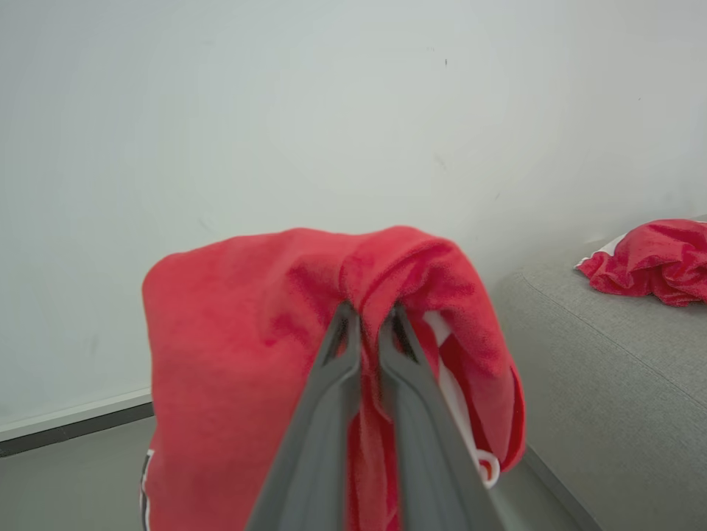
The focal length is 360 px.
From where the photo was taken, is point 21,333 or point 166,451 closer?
point 166,451

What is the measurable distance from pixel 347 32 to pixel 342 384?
56.7cm

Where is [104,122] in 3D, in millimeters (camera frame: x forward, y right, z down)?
(453, -311, -179)

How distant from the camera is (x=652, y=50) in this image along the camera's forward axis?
29.29 inches

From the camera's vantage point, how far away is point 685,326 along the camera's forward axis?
1.346 feet

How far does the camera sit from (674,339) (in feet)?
1.313

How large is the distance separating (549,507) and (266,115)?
751 mm

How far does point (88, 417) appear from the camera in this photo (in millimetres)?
619

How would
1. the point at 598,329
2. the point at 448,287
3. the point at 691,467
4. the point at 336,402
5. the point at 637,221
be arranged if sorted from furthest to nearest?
the point at 637,221 > the point at 598,329 > the point at 691,467 > the point at 448,287 > the point at 336,402

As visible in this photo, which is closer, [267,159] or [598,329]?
[598,329]

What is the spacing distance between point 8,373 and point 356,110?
26.95 inches

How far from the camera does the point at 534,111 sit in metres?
0.707

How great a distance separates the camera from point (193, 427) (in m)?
0.114

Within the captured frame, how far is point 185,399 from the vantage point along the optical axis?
0.380ft

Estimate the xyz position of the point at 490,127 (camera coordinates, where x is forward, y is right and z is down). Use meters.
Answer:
(0.684, 0.260, -0.261)

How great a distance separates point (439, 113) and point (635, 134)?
0.584m

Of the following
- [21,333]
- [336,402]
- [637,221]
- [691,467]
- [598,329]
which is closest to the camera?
[336,402]

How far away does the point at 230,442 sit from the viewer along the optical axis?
111 mm

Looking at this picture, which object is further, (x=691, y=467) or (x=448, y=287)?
(x=691, y=467)

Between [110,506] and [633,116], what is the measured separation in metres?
1.296

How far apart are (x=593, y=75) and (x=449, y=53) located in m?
0.361

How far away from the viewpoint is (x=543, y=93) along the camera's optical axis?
693 mm

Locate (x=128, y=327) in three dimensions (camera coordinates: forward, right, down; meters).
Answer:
(0.589, -0.370, 0.103)
